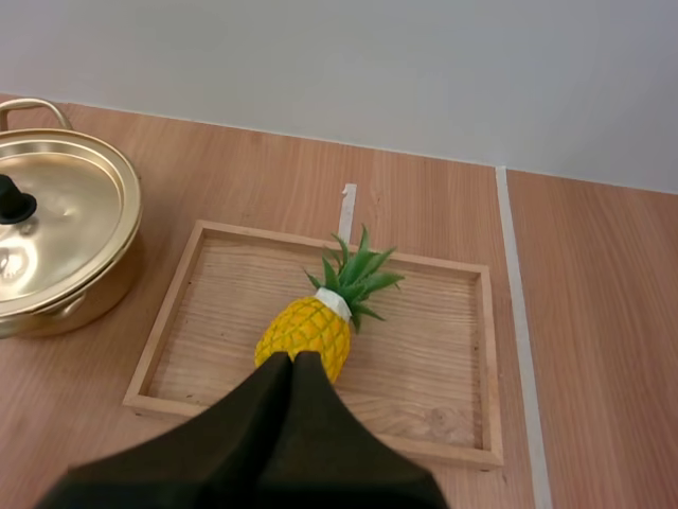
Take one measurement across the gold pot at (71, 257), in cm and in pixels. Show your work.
Physical size ≈ 16.3 cm
Edges: (71, 127), (71, 329)
Size in the image = 329 - 127 = 202 px
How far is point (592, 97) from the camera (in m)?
0.376
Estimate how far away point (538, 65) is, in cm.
35.7
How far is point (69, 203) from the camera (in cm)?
29.9
